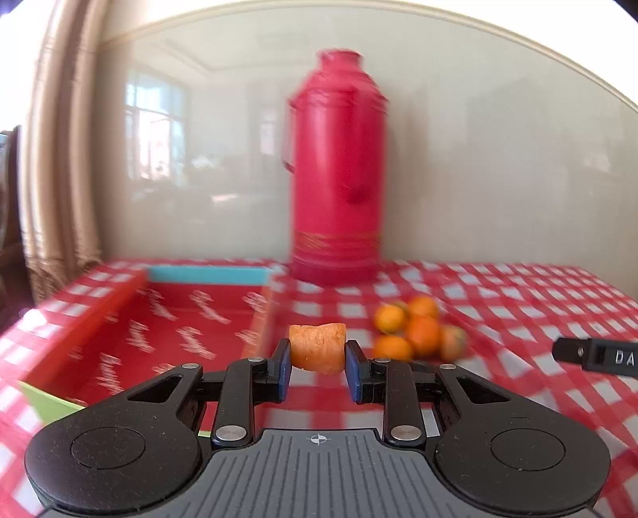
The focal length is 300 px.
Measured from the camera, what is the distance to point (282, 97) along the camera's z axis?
1.609ft

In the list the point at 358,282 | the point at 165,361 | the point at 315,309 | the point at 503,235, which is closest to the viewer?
the point at 165,361

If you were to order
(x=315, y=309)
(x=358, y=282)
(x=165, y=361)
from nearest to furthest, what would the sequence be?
1. (x=165, y=361)
2. (x=315, y=309)
3. (x=358, y=282)

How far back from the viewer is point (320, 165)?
389 mm

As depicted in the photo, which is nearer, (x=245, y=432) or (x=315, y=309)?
(x=245, y=432)

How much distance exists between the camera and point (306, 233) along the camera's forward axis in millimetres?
435

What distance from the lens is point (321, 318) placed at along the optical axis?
35.6 centimetres

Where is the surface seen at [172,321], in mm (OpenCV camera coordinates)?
(-174, 56, 324)

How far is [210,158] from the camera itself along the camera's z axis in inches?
20.94

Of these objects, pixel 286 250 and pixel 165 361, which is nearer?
pixel 165 361

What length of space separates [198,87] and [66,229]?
0.423 metres

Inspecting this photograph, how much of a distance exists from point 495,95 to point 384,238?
412 millimetres

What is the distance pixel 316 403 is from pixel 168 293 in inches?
9.47

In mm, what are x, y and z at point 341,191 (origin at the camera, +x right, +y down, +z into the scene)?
(30, -114, 395)

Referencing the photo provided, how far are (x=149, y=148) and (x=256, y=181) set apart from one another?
259 mm

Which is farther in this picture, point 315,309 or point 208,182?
point 208,182

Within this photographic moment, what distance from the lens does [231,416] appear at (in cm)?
6.7

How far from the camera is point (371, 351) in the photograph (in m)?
0.294

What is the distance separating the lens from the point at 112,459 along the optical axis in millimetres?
42

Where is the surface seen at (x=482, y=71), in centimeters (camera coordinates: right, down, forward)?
(34.6, -43.0, 44.8)

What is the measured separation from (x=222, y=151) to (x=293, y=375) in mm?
458

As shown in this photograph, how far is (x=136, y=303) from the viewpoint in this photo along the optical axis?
30.9 cm

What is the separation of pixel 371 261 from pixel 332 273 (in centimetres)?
6.6
